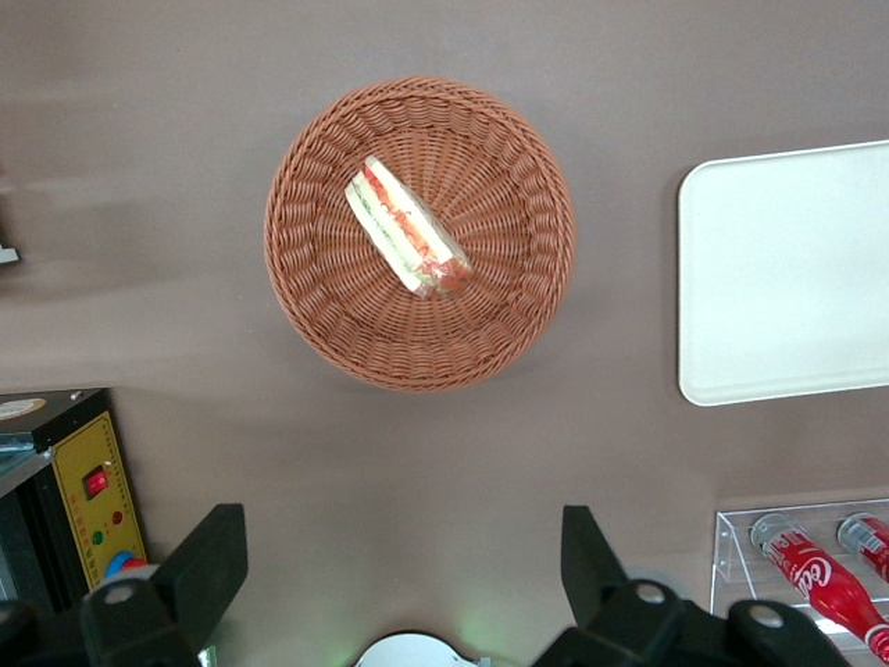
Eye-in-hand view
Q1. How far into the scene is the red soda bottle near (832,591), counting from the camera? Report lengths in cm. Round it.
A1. 55 cm.

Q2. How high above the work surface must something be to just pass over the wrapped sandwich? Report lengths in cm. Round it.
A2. 13 cm.

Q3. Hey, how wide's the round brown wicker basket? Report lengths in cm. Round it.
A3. 29 cm.

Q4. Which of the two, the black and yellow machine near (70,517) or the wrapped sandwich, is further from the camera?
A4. The black and yellow machine.

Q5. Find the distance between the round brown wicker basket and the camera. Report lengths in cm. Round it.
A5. 53 cm.

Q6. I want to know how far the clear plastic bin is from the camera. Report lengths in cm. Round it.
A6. 68 cm.

